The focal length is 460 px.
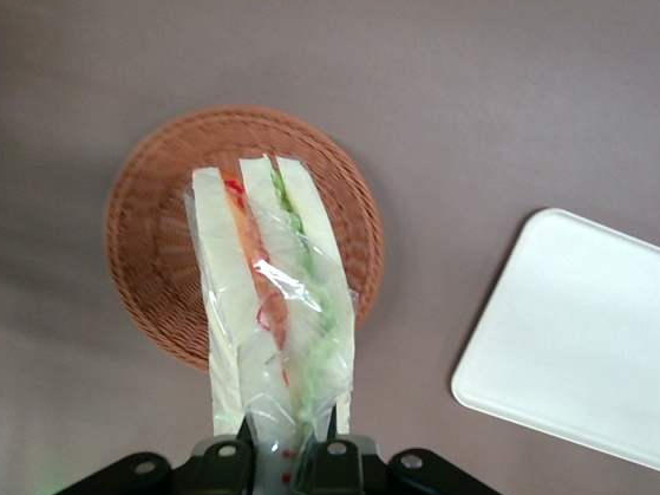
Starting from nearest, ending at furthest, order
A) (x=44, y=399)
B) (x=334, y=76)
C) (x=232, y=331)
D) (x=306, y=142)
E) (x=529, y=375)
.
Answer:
(x=232, y=331) → (x=306, y=142) → (x=334, y=76) → (x=529, y=375) → (x=44, y=399)

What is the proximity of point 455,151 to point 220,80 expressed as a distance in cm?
26.5

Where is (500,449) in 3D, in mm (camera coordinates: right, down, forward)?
(225, 267, 586)

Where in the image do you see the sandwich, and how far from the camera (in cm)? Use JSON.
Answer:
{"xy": [273, 297], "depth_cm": 13.8}

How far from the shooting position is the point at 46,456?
0.620m

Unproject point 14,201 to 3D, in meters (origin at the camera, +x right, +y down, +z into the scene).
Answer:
(-0.362, -0.053, 0.541)

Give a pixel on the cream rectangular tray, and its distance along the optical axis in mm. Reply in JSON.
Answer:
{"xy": [606, 344], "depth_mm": 544}

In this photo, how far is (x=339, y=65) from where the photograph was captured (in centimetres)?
48.9

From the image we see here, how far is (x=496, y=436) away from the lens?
0.582m

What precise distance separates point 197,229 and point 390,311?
42.1 centimetres

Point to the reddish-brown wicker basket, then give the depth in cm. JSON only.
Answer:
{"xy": [158, 225], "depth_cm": 52.4}

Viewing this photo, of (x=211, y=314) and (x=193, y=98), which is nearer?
(x=211, y=314)

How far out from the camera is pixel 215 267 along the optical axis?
14.2 cm

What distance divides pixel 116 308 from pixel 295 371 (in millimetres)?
505

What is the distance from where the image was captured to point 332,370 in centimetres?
13.2

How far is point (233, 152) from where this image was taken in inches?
19.81

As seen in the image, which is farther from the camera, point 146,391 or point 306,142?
point 146,391

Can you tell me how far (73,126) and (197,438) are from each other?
1.342 ft

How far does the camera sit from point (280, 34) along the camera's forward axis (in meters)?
0.485

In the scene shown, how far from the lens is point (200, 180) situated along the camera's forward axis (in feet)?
0.543
